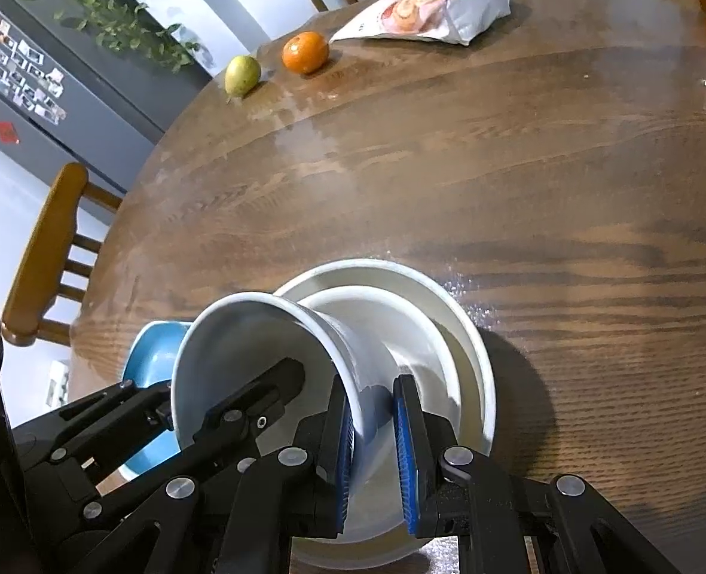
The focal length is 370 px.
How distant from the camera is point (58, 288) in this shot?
21.59 inches

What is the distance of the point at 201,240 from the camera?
0.368m

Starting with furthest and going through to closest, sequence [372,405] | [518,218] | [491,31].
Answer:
[491,31] → [518,218] → [372,405]

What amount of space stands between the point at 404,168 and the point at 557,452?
0.218 meters

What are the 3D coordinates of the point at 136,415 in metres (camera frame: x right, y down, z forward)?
(-0.089, 0.052, 0.126)

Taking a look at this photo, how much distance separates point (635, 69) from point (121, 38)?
1.476m

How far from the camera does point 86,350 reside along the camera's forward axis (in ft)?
1.428

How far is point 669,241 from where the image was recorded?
0.150 m

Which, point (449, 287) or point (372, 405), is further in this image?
point (449, 287)

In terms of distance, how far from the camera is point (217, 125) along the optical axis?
0.497 meters

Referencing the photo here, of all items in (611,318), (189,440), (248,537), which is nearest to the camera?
(248,537)

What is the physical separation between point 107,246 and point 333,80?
1.559ft

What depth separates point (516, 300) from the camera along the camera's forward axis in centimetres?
18.7

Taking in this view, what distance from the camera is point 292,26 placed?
4.091ft

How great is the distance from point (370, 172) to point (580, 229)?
0.166 m

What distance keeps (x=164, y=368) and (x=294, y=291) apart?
0.615 ft

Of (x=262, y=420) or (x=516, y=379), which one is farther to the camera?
(x=516, y=379)

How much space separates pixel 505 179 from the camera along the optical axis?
22.1 cm

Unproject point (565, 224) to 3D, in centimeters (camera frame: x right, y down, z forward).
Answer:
(12.4, -3.7, 18.9)

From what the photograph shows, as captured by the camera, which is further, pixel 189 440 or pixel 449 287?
pixel 449 287

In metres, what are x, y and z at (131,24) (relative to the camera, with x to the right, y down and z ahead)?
(-0.837, -0.967, 0.920)

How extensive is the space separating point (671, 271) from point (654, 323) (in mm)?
33

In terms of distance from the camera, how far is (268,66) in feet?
1.692
